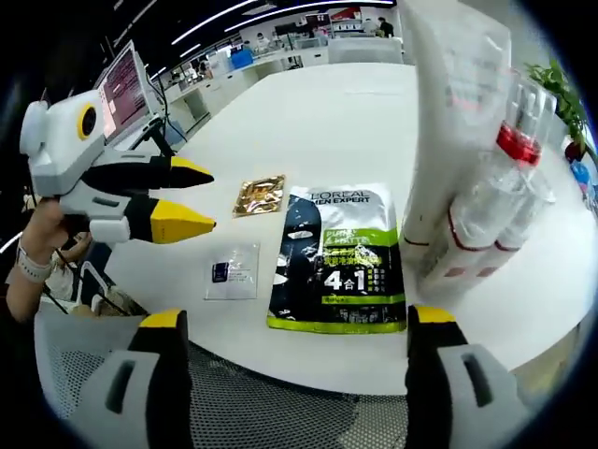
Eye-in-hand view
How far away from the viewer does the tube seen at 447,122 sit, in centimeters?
Looks like 5.6 centimeters.
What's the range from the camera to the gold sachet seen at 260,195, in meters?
It's roughly 0.252 meters from the lens.
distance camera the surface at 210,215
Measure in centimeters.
25.6 centimeters, roughly.
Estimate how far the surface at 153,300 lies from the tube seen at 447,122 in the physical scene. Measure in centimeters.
The distance is about 32.2 centimeters.
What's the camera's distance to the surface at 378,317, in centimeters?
Its depth is about 13.4 centimeters.
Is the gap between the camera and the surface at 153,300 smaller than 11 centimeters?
no
